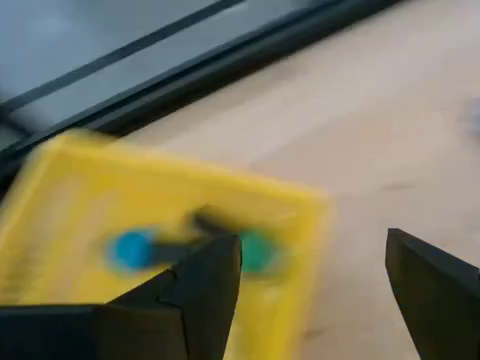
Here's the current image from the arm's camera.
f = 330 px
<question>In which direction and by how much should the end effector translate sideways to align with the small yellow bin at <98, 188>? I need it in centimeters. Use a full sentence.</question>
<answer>The off-center distance of the small yellow bin at <98, 188> from the gripper centerline is 12.7 centimeters to the left.</answer>
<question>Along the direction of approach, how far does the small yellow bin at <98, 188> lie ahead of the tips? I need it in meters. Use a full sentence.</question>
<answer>The remaining forward travel before the fingers are even with the small yellow bin at <98, 188> is 0.094 meters.</answer>
